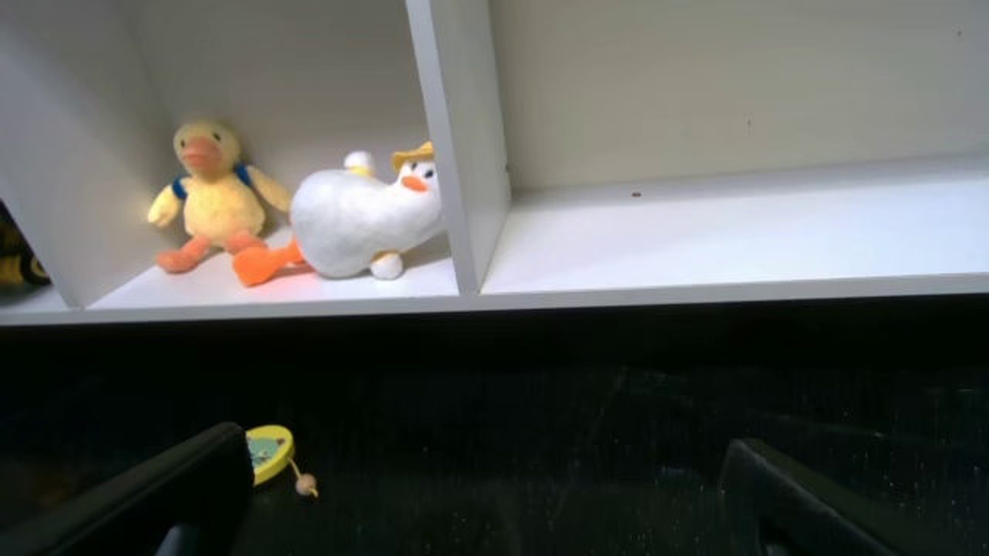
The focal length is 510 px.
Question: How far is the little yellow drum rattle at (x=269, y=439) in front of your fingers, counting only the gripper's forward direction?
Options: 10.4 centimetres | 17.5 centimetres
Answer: 17.5 centimetres

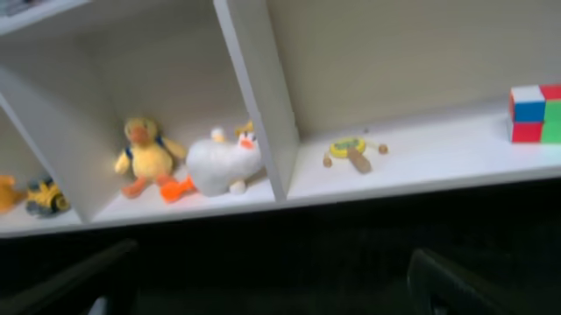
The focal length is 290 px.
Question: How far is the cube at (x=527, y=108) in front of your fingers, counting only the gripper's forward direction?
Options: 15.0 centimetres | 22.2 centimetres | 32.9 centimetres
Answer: 22.2 centimetres

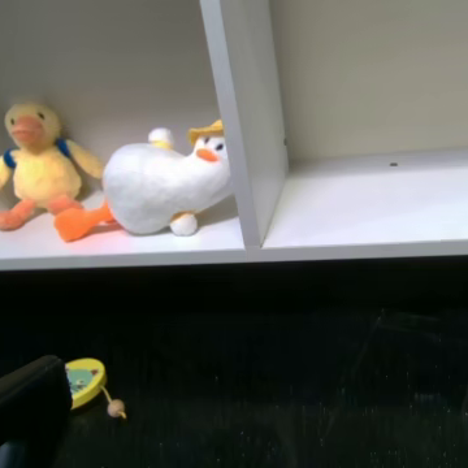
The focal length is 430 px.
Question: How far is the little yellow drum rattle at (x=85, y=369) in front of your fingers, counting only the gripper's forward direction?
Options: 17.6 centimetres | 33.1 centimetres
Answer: 17.6 centimetres

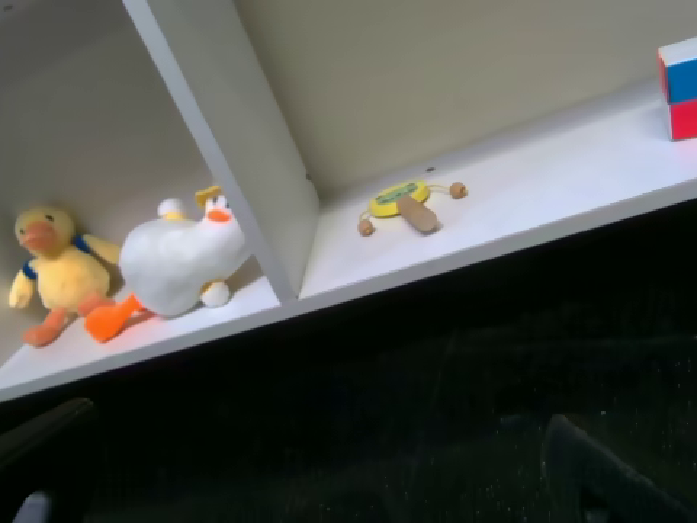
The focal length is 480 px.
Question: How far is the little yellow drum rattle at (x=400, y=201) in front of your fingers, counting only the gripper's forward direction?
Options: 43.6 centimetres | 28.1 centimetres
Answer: 28.1 centimetres

